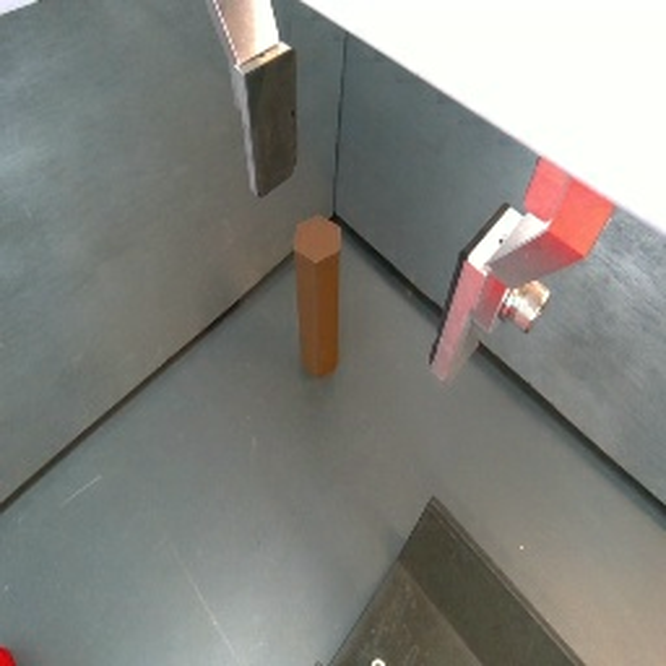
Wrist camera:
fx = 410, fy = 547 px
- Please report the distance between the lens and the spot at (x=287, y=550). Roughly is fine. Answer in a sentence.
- The distance from the camera to the spot at (x=287, y=550) is 27 cm.
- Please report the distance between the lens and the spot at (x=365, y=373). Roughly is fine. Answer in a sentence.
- The distance from the camera to the spot at (x=365, y=373) is 33 cm.
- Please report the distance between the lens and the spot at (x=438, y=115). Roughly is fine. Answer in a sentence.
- The distance from the camera to the spot at (x=438, y=115) is 35 cm.
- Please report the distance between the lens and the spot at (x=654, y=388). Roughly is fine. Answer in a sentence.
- The distance from the camera to the spot at (x=654, y=388) is 28 cm.
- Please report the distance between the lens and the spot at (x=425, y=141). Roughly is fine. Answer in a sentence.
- The distance from the camera to the spot at (x=425, y=141) is 36 cm.
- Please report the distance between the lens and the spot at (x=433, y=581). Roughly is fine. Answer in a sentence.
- The distance from the camera to the spot at (x=433, y=581) is 25 cm.
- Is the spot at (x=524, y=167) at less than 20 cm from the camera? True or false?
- False
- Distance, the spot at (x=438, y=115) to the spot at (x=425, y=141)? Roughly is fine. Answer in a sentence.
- In the real scene, the spot at (x=438, y=115) and the spot at (x=425, y=141) are separated by 2 cm, point to point.
